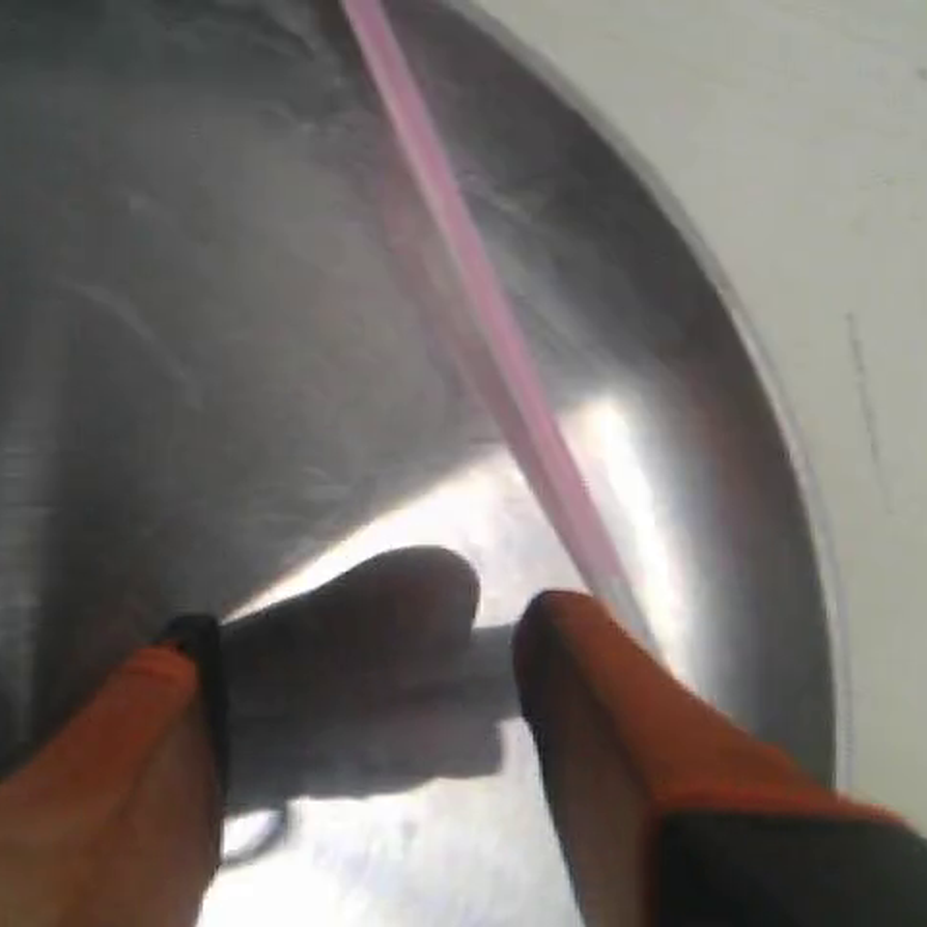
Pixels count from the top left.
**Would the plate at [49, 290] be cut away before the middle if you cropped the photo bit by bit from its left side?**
Yes

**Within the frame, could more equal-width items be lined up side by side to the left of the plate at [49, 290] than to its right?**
No

